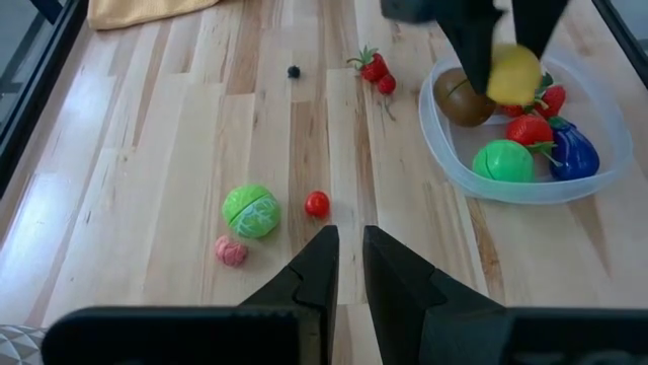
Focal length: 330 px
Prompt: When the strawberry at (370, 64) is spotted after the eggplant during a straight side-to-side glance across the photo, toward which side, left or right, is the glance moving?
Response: left

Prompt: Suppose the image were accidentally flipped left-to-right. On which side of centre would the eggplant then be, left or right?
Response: left

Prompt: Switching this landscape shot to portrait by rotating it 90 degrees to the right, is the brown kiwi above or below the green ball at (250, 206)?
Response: below

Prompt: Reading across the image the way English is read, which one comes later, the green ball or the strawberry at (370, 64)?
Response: the strawberry

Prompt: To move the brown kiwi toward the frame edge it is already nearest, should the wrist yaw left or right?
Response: left

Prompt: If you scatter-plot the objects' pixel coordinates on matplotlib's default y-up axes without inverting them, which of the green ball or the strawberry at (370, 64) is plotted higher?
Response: the green ball

